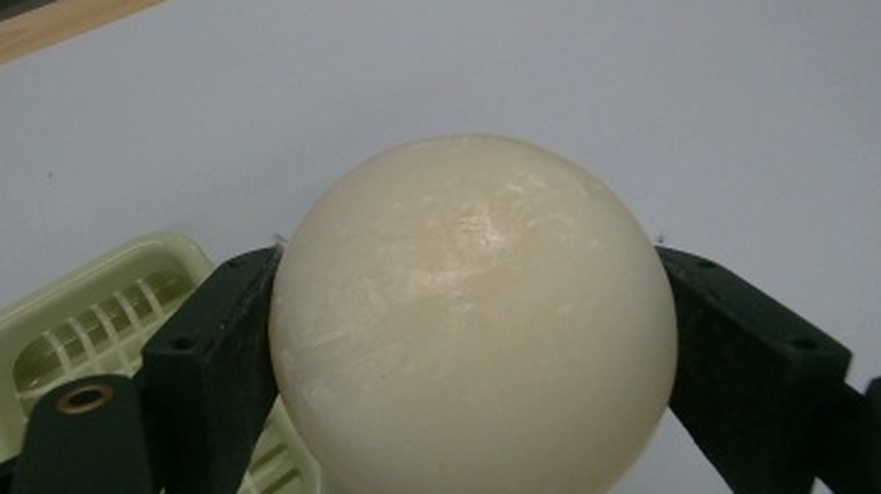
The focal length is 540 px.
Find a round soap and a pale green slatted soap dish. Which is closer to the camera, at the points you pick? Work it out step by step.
Round soap: at (476, 352), depth: about 7.1 cm
Pale green slatted soap dish: at (67, 335), depth: about 18.9 cm
Depths: 7.1 < 18.9
Closer: round soap
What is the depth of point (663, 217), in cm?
23.2
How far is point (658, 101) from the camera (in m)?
0.265
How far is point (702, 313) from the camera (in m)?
0.081
